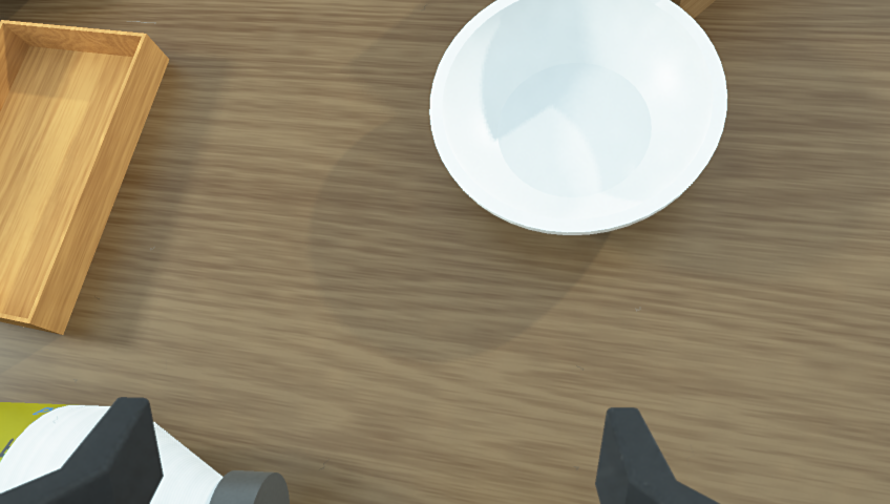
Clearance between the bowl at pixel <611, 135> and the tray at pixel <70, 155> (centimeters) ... 13
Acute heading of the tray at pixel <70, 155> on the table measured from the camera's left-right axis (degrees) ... 77
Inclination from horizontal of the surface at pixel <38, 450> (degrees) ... 33
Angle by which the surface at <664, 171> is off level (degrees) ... 44
